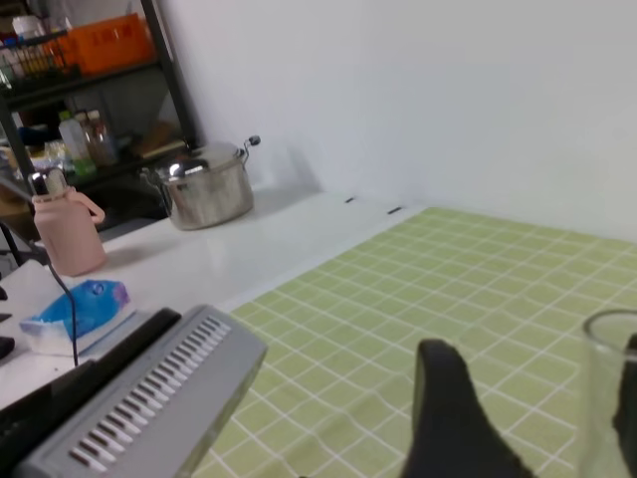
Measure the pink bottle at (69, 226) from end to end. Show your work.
Actual size ≈ 19.5 cm
Edges: (65, 180), (75, 275)
Size in the image = √((75 − 65)² + (275 − 180)²) = 96 px
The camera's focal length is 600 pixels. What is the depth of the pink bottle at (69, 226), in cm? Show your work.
Distance from the camera = focal length × actual size ÷ size in the image = 600 × 19.5 ÷ 96 = 121.9 cm
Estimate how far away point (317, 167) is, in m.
1.396
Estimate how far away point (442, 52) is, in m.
0.956
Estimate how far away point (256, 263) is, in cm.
107.0
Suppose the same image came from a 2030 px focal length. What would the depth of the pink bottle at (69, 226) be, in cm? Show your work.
Distance from the camera = focal length × actual size ÷ size in the image = 2030 × 19.5 ÷ 96 = 412.3 cm
